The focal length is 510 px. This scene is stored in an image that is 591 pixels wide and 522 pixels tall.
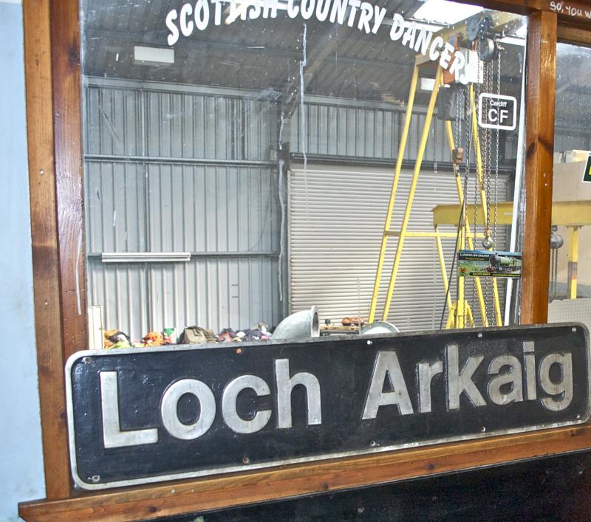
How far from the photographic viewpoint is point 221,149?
1.81m

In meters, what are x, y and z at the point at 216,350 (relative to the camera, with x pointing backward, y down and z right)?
(-1.16, 0.20, -0.18)

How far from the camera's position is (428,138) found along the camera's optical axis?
1813mm

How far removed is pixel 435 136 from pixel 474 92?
10.0 inches

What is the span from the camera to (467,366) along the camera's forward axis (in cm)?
138

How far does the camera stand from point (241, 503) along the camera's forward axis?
1.16 meters

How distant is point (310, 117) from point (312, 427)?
1062 mm

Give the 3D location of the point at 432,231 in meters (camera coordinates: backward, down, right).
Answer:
(-1.97, -0.11, 0.53)

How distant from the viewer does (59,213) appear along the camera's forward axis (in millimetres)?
1059

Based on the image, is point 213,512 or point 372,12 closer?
point 213,512

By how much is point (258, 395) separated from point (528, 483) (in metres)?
0.87

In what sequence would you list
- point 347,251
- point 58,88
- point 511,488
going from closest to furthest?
point 58,88 < point 511,488 < point 347,251

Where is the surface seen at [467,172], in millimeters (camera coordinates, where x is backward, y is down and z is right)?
(-1706, -295, 574)

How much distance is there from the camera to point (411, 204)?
6.35 feet

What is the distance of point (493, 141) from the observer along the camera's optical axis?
1.58 metres

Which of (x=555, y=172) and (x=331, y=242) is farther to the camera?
(x=331, y=242)

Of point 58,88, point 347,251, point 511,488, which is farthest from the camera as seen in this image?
point 347,251

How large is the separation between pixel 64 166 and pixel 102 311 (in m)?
0.45

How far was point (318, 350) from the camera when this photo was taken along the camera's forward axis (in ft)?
4.05

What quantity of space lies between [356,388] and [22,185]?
0.87 meters

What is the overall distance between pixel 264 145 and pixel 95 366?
1.07m

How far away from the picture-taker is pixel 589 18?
152 centimetres
